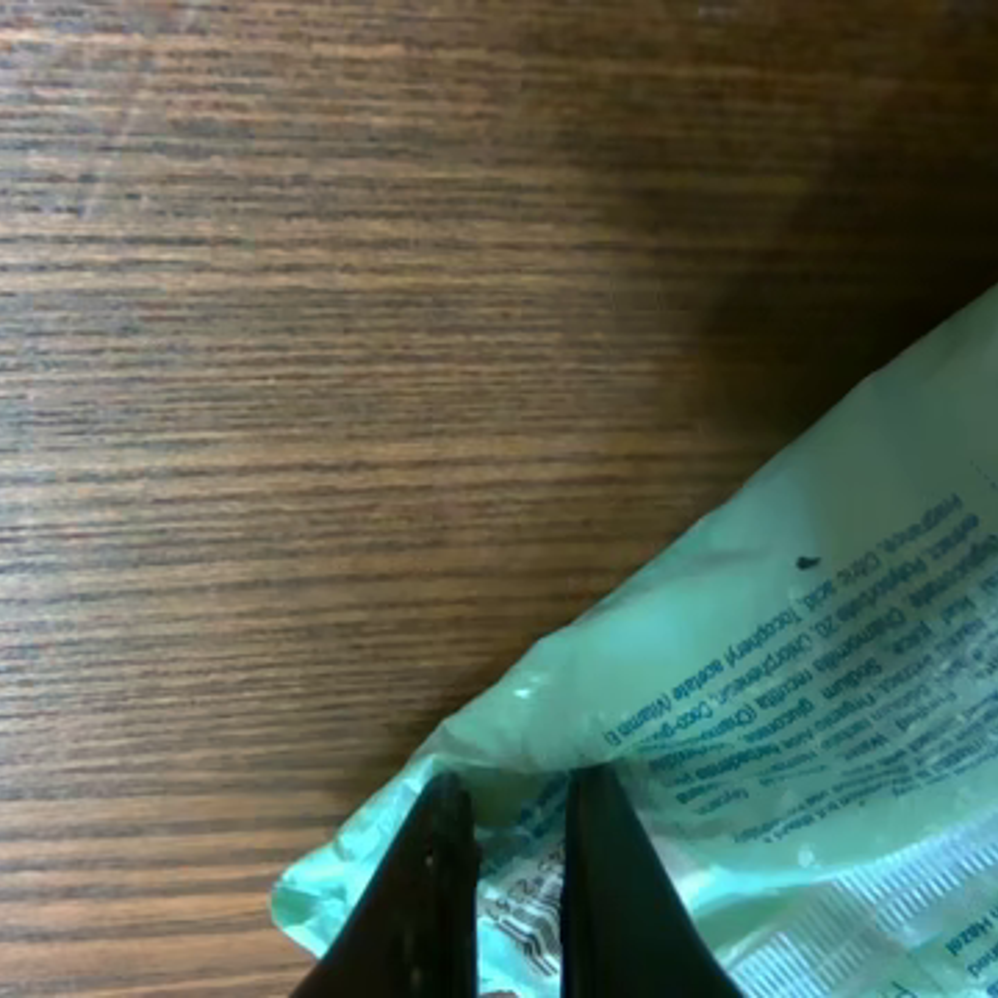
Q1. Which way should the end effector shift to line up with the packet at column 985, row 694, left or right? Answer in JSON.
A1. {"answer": "right"}

